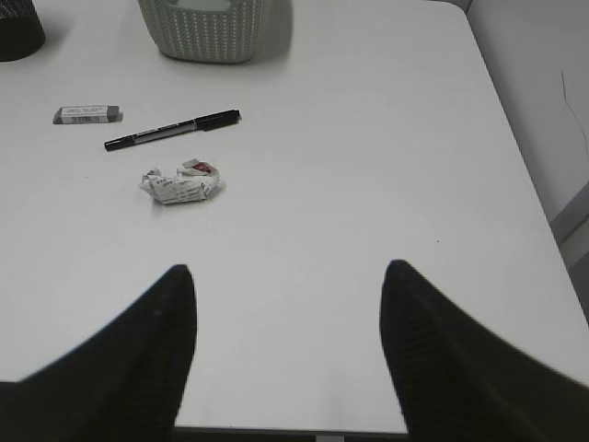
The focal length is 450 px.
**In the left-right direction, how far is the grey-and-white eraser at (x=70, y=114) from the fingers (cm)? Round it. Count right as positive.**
-21

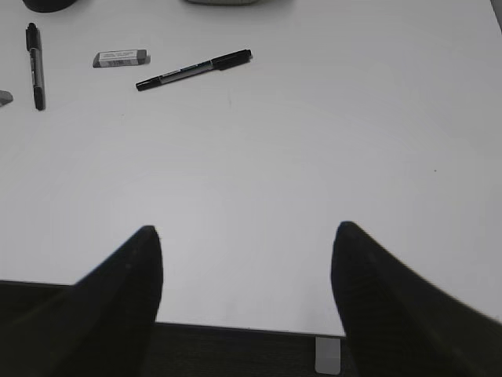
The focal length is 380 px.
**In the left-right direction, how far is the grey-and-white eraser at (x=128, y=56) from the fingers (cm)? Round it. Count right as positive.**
-13

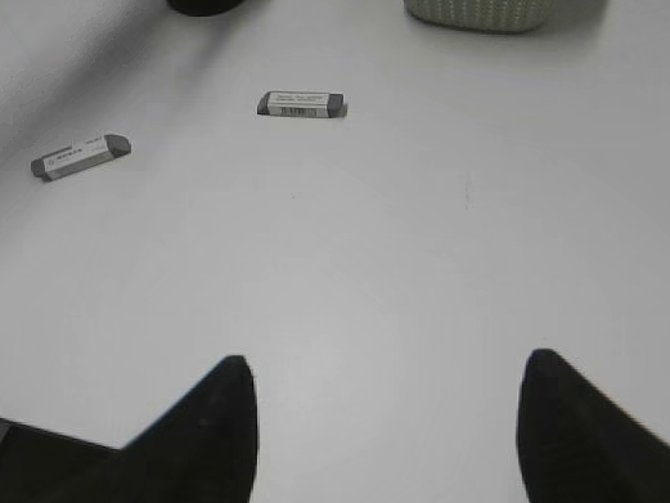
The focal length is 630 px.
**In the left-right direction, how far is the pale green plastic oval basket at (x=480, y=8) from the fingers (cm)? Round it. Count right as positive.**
8

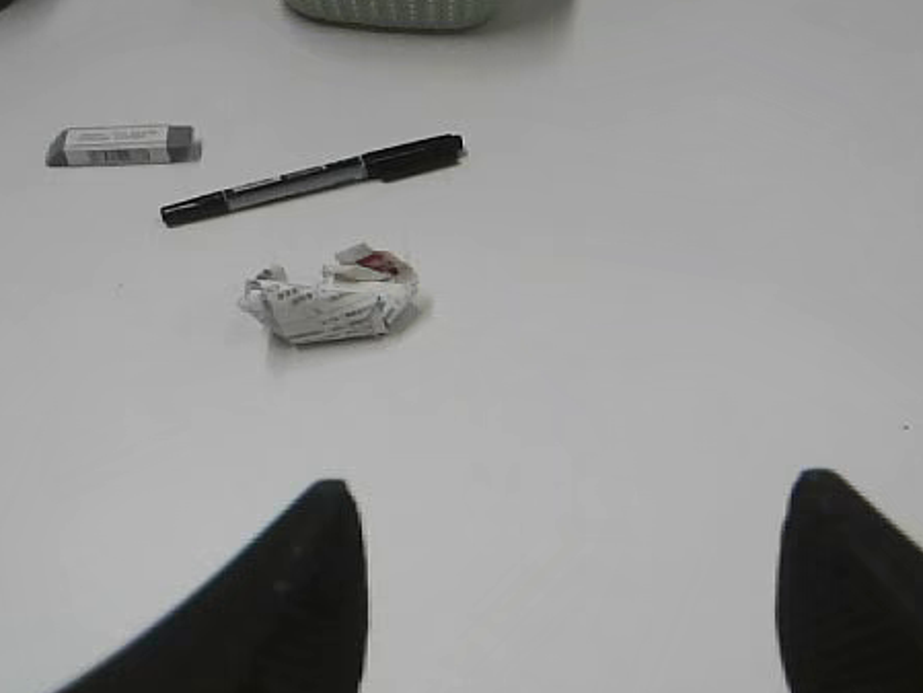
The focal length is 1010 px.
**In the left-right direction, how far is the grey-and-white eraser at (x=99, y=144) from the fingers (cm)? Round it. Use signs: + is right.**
-21

